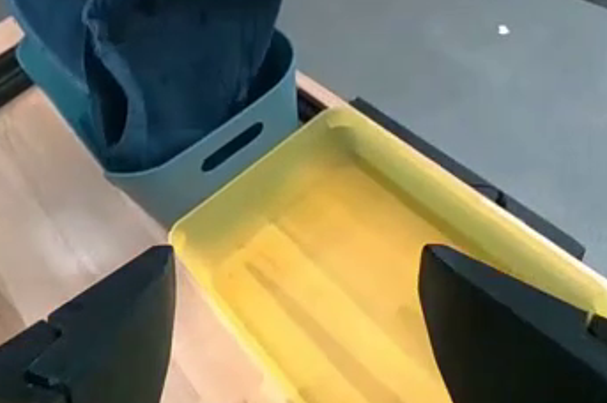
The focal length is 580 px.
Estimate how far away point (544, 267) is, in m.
0.392
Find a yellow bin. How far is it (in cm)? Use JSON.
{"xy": [299, 246], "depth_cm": 49.5}
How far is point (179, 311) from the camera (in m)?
0.487
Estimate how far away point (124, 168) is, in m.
0.497
